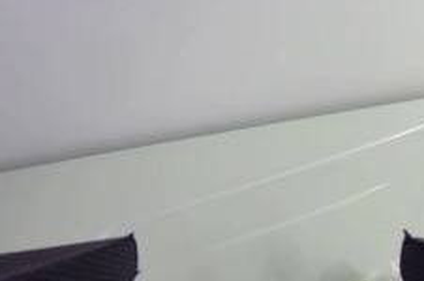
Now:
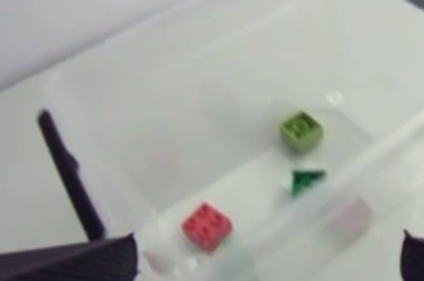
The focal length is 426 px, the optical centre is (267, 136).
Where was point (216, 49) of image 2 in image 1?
[291, 224]
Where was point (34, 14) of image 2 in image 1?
[96, 95]
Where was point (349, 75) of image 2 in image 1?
hidden
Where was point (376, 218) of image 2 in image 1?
out of view
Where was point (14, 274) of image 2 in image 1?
on the gripper
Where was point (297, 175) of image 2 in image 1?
out of view
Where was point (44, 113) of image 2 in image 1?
out of view
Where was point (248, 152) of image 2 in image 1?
out of view
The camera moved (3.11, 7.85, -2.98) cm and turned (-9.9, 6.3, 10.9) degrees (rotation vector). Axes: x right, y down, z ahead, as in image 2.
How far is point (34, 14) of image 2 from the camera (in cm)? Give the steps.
In image 1: (96, 95)
Lens distortion: too large to triangulate
Estimated depth ~ 50.5 cm
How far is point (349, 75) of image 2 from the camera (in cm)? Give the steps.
In image 1: hidden, so can't triangulate
Estimated depth ~ 43.9 cm
